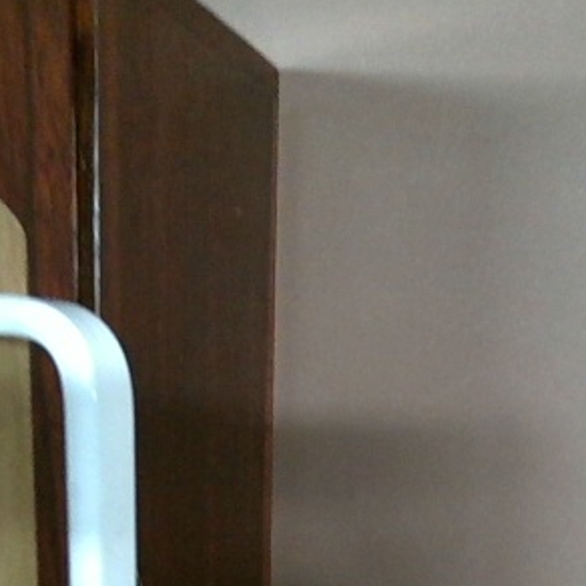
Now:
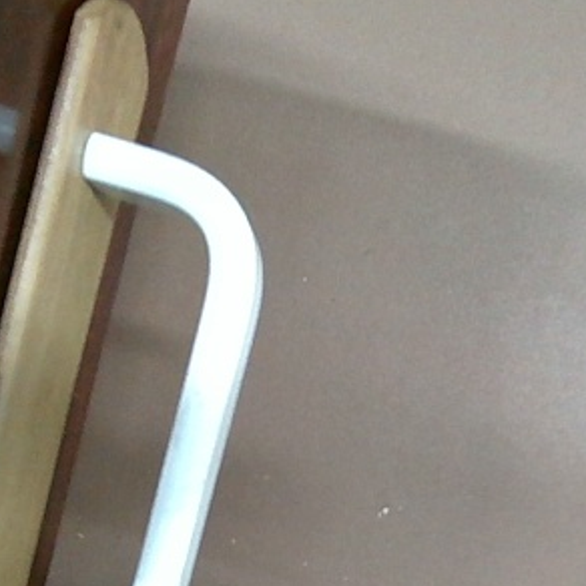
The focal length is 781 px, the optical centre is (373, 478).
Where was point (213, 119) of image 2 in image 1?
[576, 193]
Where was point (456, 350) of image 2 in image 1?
out of view
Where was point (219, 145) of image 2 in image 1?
out of view
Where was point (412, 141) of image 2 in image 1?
out of view
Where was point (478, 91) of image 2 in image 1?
out of view
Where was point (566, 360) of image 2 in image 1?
out of view
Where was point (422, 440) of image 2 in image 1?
out of view
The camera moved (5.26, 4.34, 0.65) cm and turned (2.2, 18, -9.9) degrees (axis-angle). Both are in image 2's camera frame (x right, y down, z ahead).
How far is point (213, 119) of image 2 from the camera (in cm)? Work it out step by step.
Same point in image 1: (576, 193)
Lens distortion: small
Corrected for the turn = (576, 193) rotated by (-2.2, -18, 9.9) degrees = (367, 253)
Disparity in x = 367 - 213 = 154 px
Pixels from centre = 367 - 373 = -6 px
Depth = (focal length * move right - pixels from centre * move ahead) / disparity = (781 * 5.26 - (-6) * 0.65) / 154 = (4108.06 - (-3.9)) / 154 = 4111.96 / 154 = 26.7 cm
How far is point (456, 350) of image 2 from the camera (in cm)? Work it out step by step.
Same point in image 1: out of view, so can't triangulate
Depth by eye: about 26.7 cm
